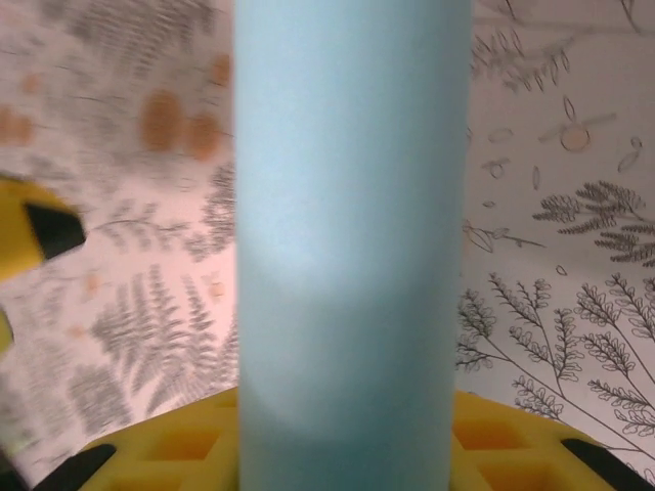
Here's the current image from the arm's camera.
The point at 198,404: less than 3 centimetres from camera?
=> no
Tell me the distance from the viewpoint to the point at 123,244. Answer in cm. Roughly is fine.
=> 27 centimetres
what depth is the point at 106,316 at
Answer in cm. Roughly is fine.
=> 28 centimetres
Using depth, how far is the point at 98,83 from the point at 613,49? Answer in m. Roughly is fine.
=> 0.31 metres
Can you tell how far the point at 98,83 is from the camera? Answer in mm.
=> 288 millimetres
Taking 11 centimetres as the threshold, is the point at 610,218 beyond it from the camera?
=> yes
